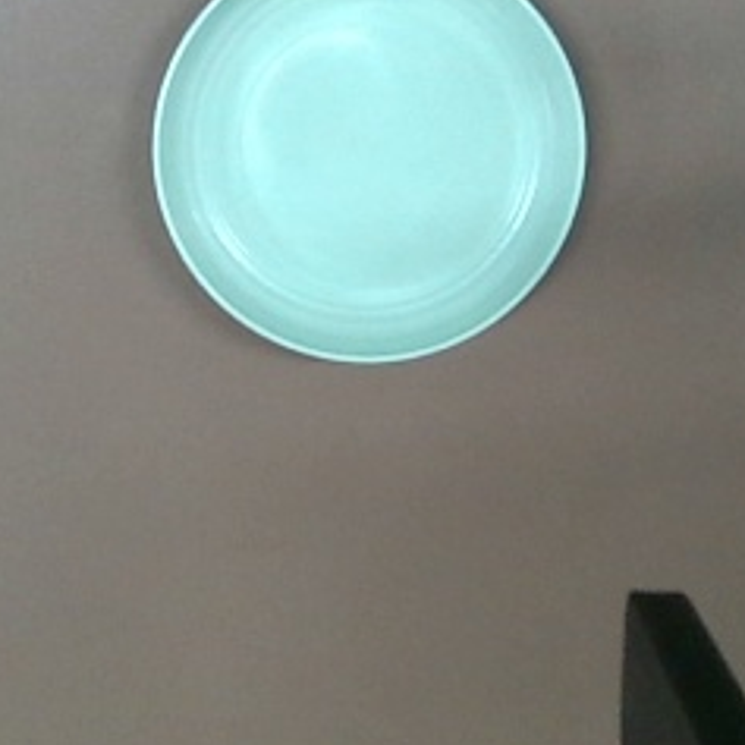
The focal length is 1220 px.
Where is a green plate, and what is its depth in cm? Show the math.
Position in the image: (372, 108)
Endpoints: (155, 147), (586, 147)
Span in the image = 586 - 155 = 431 px
Physical span ≈ 18.9 cm
Distance = focal length * physical span / span in the image = 1220 * 18.9 / 431 = 53.5 cm
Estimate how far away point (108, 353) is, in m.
0.57
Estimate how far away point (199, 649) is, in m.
0.59
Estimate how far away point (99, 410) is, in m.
0.58
